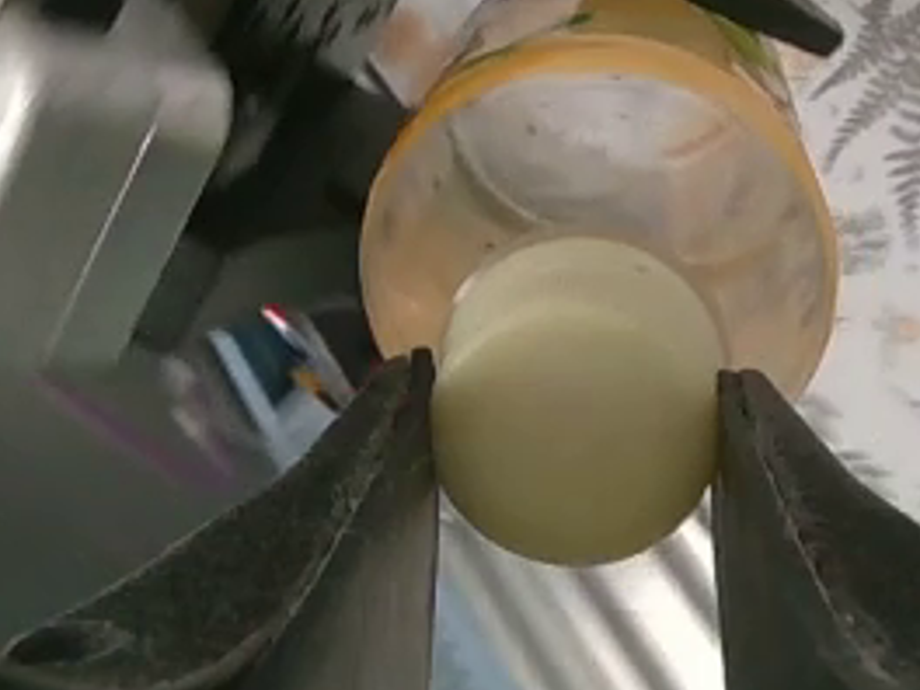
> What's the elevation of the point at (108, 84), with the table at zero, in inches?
~13.0 inches
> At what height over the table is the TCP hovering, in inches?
~11.3 inches
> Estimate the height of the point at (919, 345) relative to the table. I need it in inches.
~0.0 inches
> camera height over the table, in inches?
~16.1 inches
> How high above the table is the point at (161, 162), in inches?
~12.6 inches
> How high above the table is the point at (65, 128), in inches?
~13.1 inches
